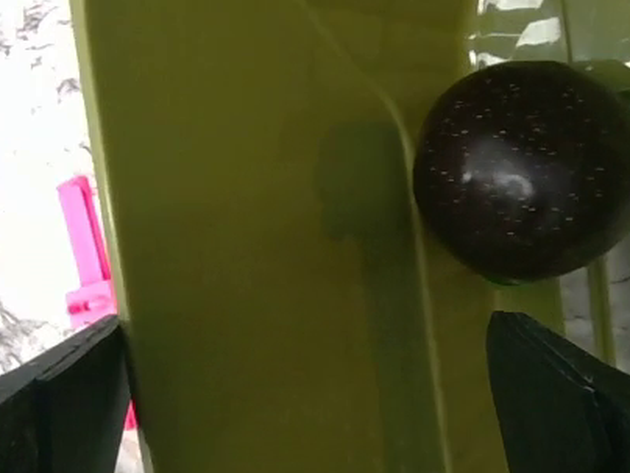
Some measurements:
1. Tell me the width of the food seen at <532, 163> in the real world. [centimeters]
6.3 cm
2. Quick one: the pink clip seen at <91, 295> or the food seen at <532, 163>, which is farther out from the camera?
The pink clip
